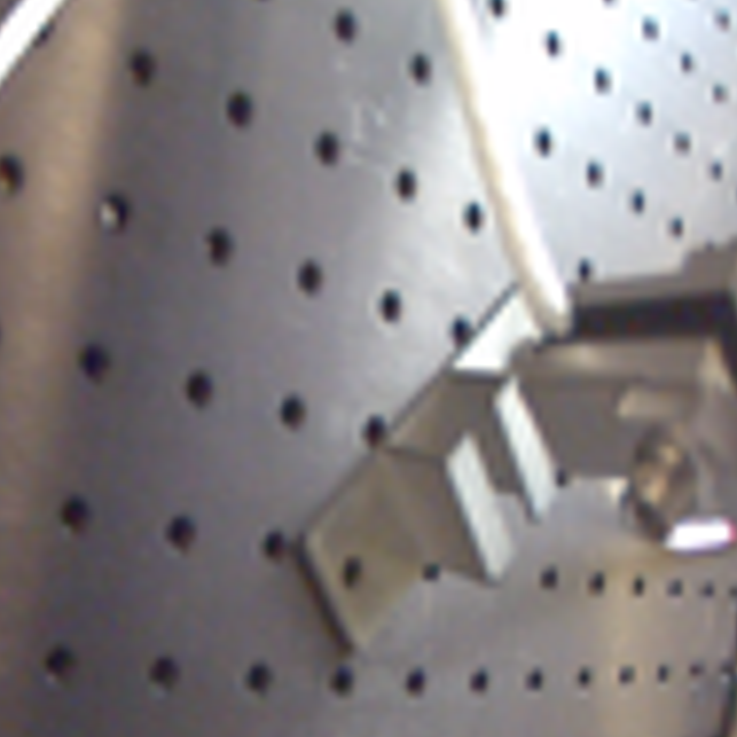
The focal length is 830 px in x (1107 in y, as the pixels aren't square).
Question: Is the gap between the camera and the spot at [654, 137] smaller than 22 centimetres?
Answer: no

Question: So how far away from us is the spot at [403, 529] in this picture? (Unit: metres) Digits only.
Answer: 0.216

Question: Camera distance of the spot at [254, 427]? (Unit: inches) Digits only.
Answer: 7.6

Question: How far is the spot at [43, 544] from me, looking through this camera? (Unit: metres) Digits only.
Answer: 0.164

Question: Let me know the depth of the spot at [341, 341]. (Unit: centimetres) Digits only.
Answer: 20.6

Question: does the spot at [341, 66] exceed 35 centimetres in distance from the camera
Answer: no

